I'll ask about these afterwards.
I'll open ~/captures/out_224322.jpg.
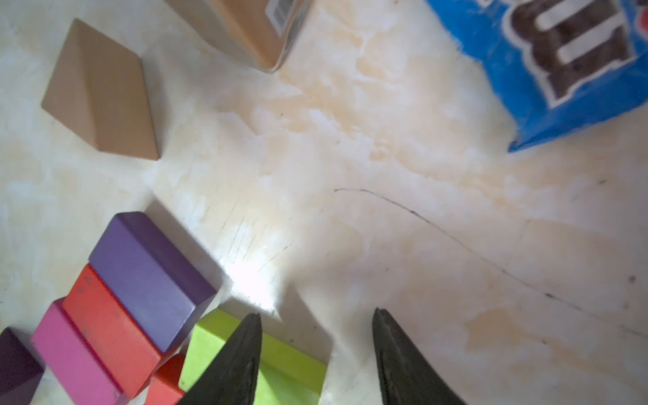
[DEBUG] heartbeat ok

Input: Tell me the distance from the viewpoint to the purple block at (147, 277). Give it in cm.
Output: 11.2 centimeters
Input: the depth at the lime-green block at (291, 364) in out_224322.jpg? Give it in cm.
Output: 10.3 centimeters
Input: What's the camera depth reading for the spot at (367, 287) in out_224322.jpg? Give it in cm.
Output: 10.7 centimeters
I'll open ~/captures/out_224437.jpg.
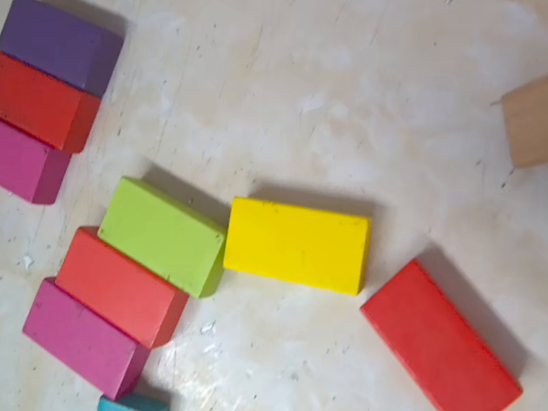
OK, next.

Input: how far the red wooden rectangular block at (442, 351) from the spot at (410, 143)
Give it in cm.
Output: 8.2 centimeters
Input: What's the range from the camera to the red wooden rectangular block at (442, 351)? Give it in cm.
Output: 18.3 centimeters
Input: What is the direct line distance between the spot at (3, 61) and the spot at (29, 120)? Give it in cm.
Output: 3.5 centimeters
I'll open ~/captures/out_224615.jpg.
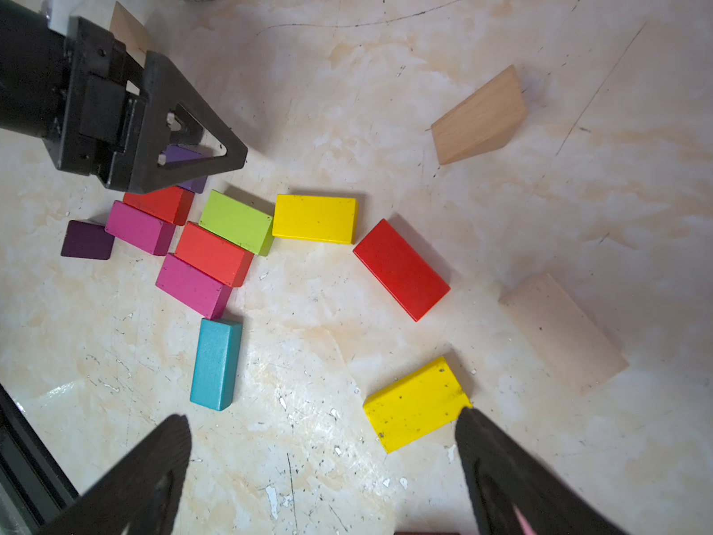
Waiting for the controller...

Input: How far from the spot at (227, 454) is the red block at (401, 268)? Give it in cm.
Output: 19.4 centimeters
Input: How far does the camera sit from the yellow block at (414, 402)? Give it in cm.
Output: 19.8 centimeters
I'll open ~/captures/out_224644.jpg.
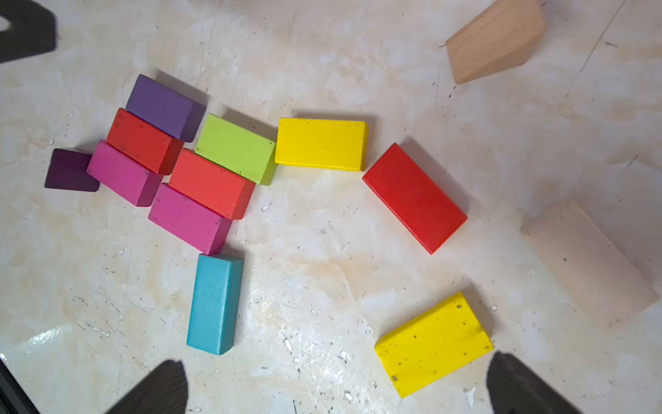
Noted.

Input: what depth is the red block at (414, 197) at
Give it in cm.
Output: 20.0 centimeters
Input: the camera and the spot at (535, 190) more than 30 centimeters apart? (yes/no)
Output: no
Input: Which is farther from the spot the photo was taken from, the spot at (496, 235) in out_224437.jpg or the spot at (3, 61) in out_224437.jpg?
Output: the spot at (3, 61) in out_224437.jpg
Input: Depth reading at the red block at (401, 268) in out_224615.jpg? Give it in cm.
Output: 20.3 centimeters
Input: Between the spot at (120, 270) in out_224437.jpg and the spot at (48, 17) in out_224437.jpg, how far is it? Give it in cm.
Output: 12.7 centimeters
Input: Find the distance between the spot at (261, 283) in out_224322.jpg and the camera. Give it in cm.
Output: 11.9 centimeters
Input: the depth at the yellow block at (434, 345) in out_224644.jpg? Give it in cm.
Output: 19.5 centimeters
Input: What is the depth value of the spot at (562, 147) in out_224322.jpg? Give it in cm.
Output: 9.1 centimeters
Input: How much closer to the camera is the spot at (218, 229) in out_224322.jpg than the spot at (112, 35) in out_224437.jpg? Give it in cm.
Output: 12.8 centimeters
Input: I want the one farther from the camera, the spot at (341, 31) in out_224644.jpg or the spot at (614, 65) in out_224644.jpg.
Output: the spot at (341, 31) in out_224644.jpg
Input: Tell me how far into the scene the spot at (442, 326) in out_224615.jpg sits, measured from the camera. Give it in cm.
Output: 21.2 centimeters
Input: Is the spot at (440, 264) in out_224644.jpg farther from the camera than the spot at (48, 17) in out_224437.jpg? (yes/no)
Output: no
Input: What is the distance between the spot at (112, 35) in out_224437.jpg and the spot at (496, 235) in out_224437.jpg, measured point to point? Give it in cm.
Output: 20.2 centimeters
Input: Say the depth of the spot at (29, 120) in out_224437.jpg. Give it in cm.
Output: 25.7 centimeters
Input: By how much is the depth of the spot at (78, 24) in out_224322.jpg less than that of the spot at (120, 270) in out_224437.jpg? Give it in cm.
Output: 12.8 centimeters
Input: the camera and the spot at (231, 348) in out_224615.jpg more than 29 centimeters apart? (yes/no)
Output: no
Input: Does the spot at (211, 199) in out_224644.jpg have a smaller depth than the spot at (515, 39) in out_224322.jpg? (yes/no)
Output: no
